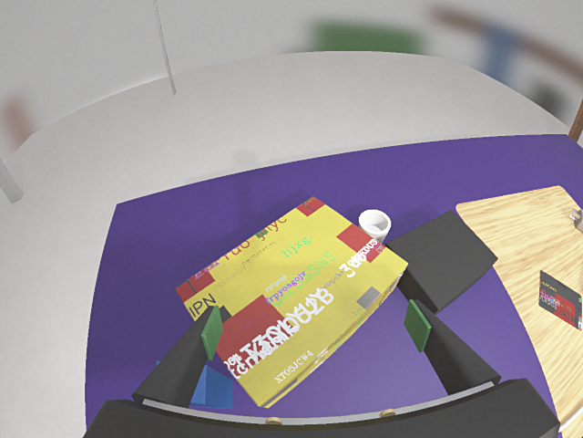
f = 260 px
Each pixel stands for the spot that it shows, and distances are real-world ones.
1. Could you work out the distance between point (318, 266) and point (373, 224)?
10 centimetres
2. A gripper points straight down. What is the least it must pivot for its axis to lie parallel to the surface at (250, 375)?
90°
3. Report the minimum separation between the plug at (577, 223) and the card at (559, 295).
14 centimetres
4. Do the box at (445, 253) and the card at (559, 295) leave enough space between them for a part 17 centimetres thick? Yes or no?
No
